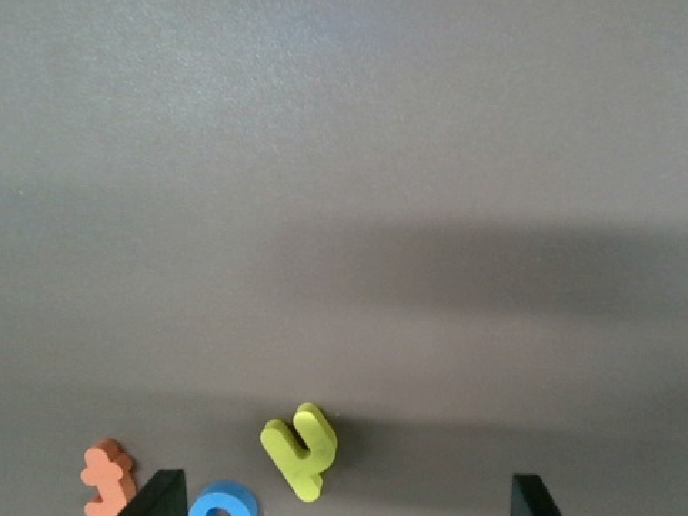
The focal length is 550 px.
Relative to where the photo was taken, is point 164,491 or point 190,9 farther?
point 190,9

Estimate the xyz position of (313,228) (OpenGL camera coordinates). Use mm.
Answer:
(-10, 10, -194)

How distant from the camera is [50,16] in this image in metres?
0.192

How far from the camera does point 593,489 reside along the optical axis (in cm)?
19.8

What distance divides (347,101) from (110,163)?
85mm

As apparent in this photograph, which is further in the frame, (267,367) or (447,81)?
(267,367)

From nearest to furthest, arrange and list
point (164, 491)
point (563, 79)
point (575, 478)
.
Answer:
1. point (164, 491)
2. point (563, 79)
3. point (575, 478)

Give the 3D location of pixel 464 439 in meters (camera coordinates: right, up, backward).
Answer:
(0.045, -0.068, -0.201)

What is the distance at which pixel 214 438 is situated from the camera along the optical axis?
0.697ft

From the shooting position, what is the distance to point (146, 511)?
12.5cm

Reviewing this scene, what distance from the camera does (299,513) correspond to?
0.214m

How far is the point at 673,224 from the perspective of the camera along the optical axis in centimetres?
17.9

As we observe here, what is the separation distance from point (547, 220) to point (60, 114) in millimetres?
169

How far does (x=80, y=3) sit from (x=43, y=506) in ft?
0.624

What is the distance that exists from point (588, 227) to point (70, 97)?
18.1 cm

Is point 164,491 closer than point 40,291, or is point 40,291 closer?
point 164,491

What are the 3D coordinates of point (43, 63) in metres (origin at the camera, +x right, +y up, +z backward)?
(-0.100, 0.065, -0.195)

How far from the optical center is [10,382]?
0.218 meters

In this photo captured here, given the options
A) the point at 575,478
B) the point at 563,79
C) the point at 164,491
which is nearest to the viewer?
the point at 164,491

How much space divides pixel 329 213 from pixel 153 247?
0.064 m

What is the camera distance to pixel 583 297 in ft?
0.613

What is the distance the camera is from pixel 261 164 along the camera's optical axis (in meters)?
0.192

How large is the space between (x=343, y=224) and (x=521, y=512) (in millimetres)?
107
